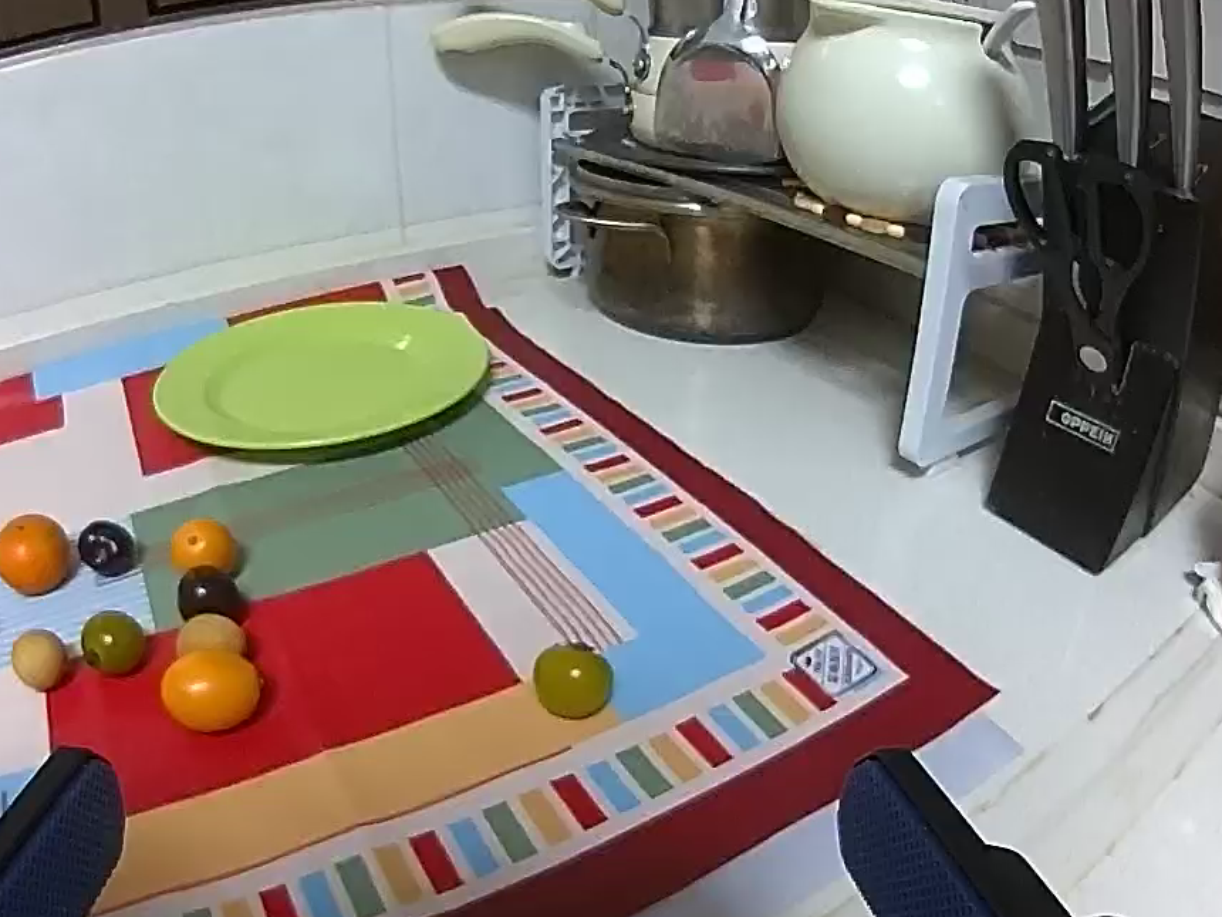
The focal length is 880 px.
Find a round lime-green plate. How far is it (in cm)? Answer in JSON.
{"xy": [313, 377], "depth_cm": 58.1}
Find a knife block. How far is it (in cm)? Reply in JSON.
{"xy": [1103, 459], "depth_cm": 35.1}
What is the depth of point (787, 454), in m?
0.479
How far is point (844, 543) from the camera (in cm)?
40.6
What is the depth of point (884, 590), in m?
0.373
